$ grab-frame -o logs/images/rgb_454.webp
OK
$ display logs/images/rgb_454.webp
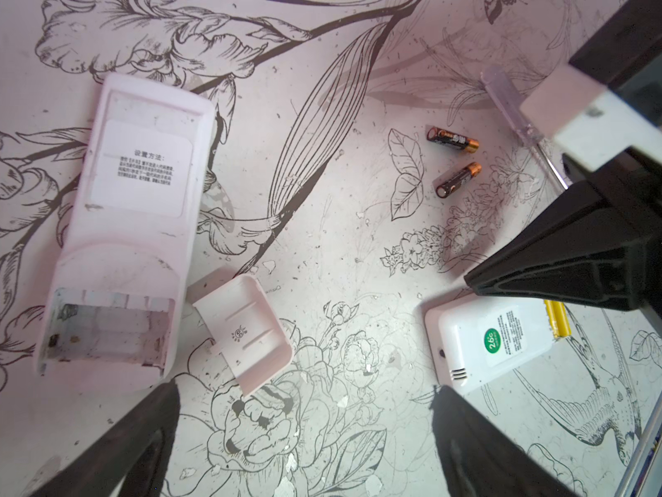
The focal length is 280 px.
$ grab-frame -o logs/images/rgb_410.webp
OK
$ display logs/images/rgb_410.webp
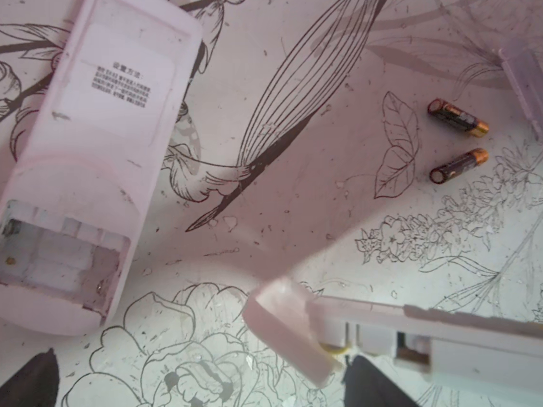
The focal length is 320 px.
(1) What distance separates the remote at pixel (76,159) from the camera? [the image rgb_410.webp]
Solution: 11.8 cm, roughly.
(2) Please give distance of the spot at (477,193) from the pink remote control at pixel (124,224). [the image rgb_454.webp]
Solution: The distance is about 25.2 cm.
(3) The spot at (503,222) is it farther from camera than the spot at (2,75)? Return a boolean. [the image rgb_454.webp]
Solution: true
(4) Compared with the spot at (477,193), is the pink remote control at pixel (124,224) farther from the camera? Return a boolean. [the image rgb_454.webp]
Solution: false
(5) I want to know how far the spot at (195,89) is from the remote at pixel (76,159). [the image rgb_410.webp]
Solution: 7.2 cm or so.
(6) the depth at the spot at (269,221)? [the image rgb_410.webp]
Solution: It's about 17.8 cm away.
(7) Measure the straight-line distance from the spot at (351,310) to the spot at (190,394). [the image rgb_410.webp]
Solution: About 9.2 cm apart.
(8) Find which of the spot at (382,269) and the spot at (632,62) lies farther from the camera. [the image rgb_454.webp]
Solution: The spot at (382,269) is the farther one.
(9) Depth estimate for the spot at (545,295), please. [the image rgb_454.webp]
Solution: 19.6 cm or so.
